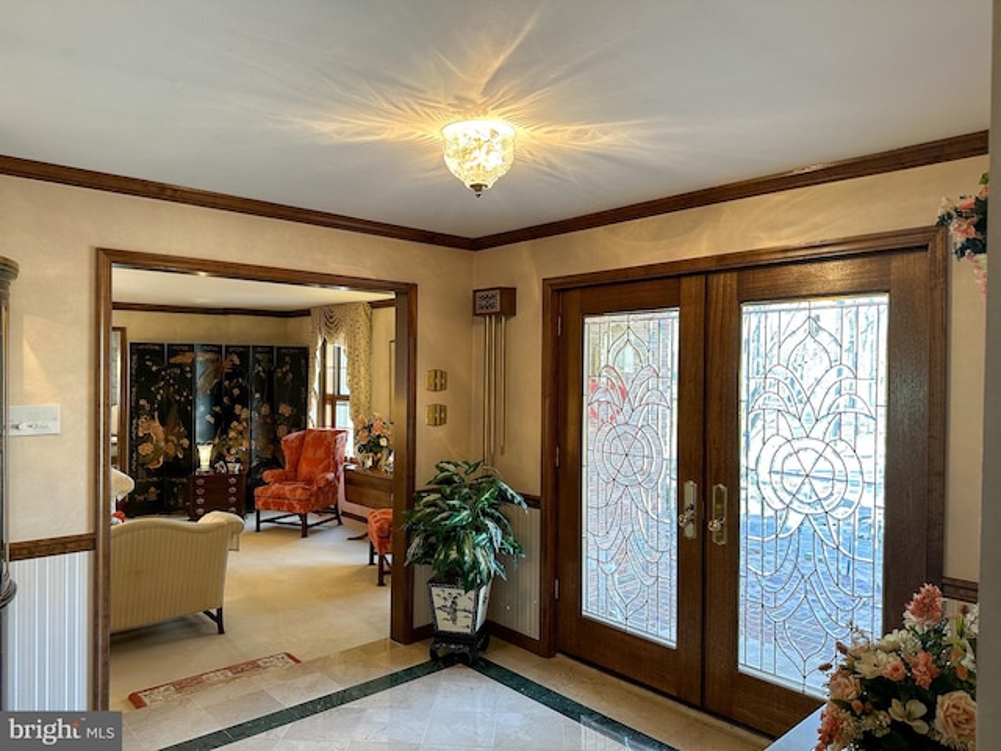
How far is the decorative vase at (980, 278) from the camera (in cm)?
136.8
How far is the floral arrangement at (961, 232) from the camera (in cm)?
130.6
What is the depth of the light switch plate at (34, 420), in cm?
282.0
